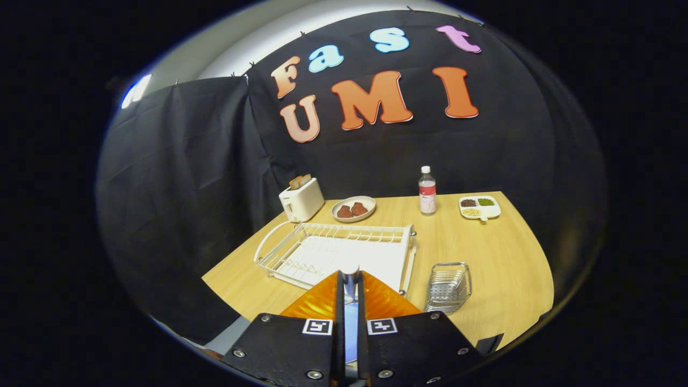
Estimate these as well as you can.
### What is the distance between the white toaster near 301,200 and the divided snack dish near 479,207, measured point to point?
Options: 104.5 centimetres | 156.3 centimetres | 69.8 centimetres
69.8 centimetres

### Estimate the distance that separates the surface at 261,237 and the bottle near 427,191.
Options: 31.8 centimetres | 14.6 centimetres | 69.4 centimetres
69.4 centimetres

### What's the 3D distance the surface at 285,168 to the surface at 240,166?
Options: 18.0 centimetres | 30.1 centimetres | 50.2 centimetres
30.1 centimetres

### Out of the bottle near 427,191 and the surface at 258,191, which one is the farther away?
Options: the bottle near 427,191 | the surface at 258,191
the surface at 258,191

### the depth at the white toaster near 301,200?
Options: 147.3 centimetres | 102.7 centimetres | 71.6 centimetres | 49.9 centimetres
71.6 centimetres

### So how far away from us is the surface at 233,278 in this picture?
Options: 23.2 centimetres | 46.0 centimetres
46.0 centimetres

### Depth of the divided snack dish near 479,207 from the viewer?
Options: 97.8 centimetres | 50.3 centimetres
50.3 centimetres

